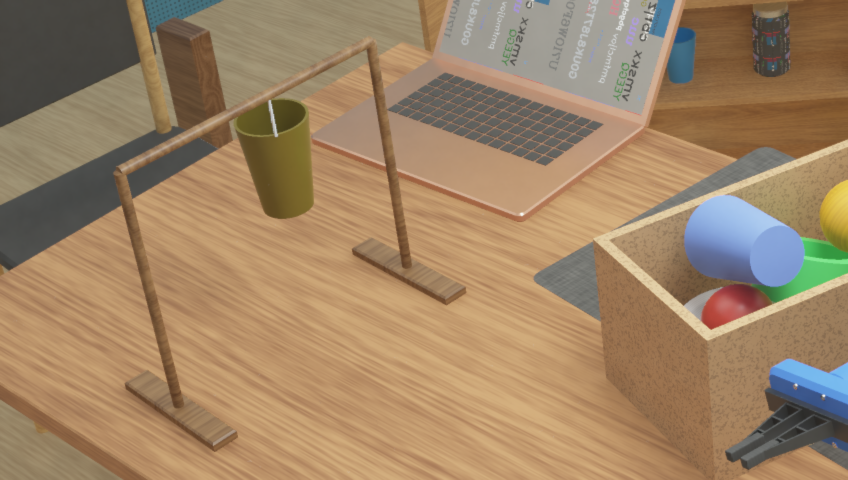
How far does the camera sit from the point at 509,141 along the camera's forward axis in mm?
2290

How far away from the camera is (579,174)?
2210mm

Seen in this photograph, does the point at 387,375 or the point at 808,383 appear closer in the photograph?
the point at 808,383

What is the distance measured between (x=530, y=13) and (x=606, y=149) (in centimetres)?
25.2

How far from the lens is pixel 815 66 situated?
12.257ft

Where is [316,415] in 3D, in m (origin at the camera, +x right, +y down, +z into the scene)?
(-0.109, 0.178, 1.910)

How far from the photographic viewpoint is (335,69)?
448.3 cm

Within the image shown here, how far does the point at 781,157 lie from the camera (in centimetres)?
220.2

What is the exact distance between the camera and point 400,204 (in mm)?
2044

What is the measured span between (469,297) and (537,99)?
1.346ft

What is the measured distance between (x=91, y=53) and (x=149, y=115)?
1.187 m

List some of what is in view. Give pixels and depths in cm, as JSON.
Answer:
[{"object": "cup", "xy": [279, 156], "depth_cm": 191.3}]

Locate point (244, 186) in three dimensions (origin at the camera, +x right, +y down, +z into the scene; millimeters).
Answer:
(-220, -66, 2306)

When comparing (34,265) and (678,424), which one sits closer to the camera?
(678,424)

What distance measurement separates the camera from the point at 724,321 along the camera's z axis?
69.18 inches

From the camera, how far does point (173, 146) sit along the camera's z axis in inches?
71.09

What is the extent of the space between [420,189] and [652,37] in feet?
1.113

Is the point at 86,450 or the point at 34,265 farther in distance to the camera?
the point at 34,265
